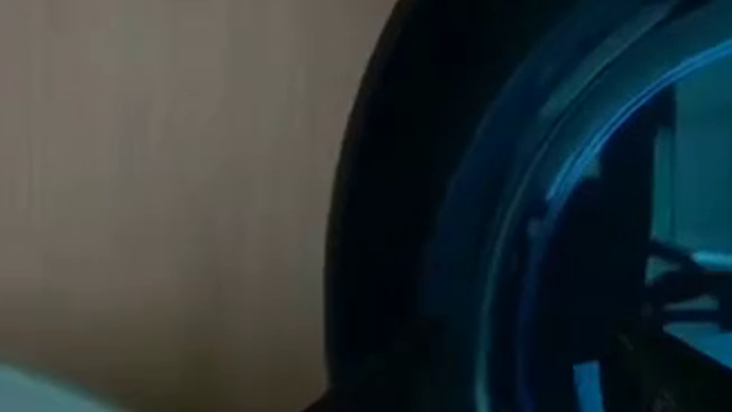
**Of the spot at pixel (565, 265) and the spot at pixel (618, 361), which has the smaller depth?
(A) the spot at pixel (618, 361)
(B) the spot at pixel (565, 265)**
(A)

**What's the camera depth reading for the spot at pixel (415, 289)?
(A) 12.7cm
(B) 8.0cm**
(A)

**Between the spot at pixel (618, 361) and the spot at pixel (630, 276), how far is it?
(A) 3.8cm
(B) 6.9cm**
(A)

